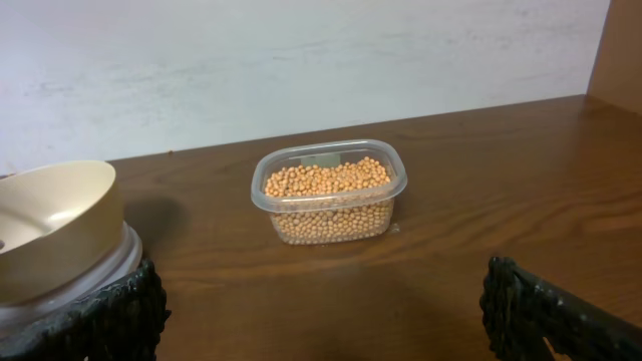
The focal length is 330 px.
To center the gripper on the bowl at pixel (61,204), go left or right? left
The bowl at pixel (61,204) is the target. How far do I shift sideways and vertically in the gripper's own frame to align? 0.299m to the left, then 0.110m down
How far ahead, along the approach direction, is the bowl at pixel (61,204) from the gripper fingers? 0.253m
